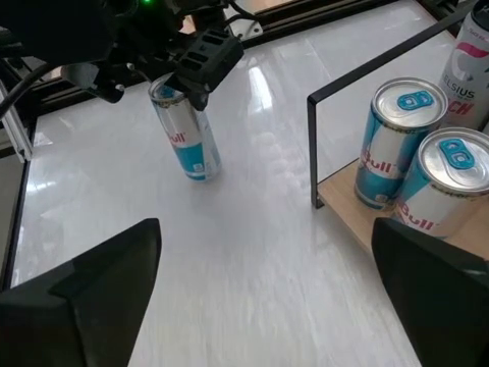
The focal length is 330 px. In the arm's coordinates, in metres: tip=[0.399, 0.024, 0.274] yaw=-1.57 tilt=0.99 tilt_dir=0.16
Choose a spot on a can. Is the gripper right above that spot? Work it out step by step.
Can: pixel (408, 102)
Spot straight below the gripper: (308, 356)
Error right in the image ≈ 0.099 m
Error up in the image ≈ 0.144 m
Image right, in the arm's axes = (cos(yaw), sin(yaw)) = (cos(-1.57), sin(-1.57)) = (0.001, -1.000)
Image up, in the arm's axes = (-sin(yaw), cos(yaw)) = (1.000, 0.001)
Move = error right × image right + error up × image up = 0.099 × (0.001, -1.000) + 0.144 × (1.000, 0.001) = (0.144, -0.099) m
Goal = tip + move = (0.399, 0.024) + (0.144, -0.099) = (0.543, -0.075) m
Length of the move = √(0.144² + (-0.099)²) = 0.175 m
Lined up (within 0.02 m)? 0.175 ≥ 0.02, so no
